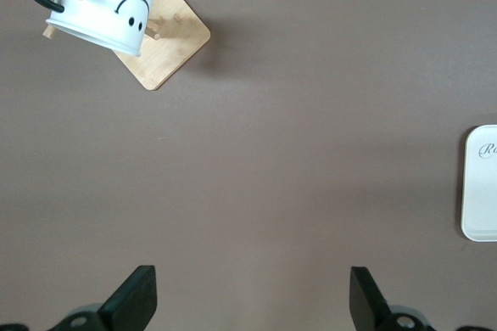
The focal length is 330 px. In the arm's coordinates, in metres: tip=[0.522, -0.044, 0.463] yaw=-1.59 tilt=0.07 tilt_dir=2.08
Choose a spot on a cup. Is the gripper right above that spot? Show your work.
Cup: pixel (110, 18)
Spot straight below the gripper: (284, 161)
Gap right in the picture ≈ -0.161 m
Gap up in the picture ≈ 0.184 m
Picture right, in the arm's axes = (cos(yaw), sin(yaw)) = (cos(-1.59), sin(-1.59)) = (-0.019, -1.000)
Picture up, in the arm's axes = (-sin(yaw), cos(yaw)) = (1.000, -0.019)
Move = gap right · picture right + gap up · picture up = -0.161 · (-0.019, -1.000) + 0.184 · (1.000, -0.019) = (0.187, 0.158) m
Target = tip + move = (0.522, -0.044) + (0.187, 0.158) = (0.709, 0.114) m
Length of the move = √(0.187² + 0.158²) = 0.245 m
Lined up (within 0.02 m)? 0.245 ≥ 0.02, so no
